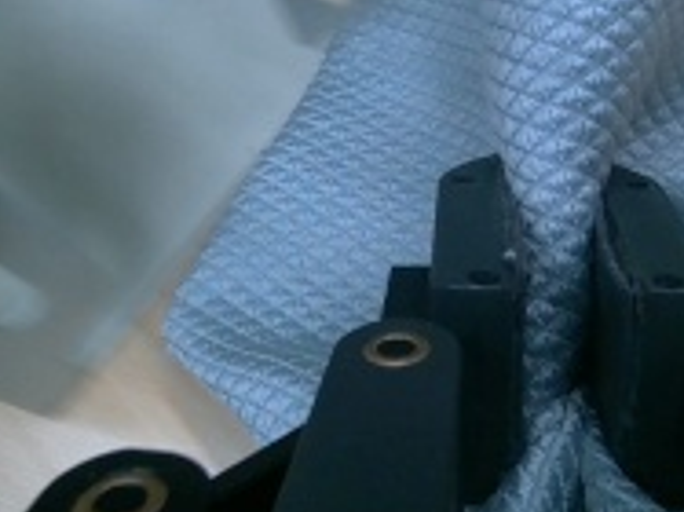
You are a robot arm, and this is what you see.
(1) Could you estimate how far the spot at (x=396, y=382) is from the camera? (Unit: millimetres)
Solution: approximately 69 millimetres
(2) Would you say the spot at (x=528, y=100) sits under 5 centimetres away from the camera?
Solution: no
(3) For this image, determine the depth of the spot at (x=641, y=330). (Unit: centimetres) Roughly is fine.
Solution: approximately 8 centimetres
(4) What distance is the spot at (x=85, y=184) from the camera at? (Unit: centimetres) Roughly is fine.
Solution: approximately 15 centimetres
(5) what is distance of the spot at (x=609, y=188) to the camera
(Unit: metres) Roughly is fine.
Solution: approximately 0.09 metres
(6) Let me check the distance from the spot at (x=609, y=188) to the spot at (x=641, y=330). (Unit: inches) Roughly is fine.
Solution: approximately 1 inch
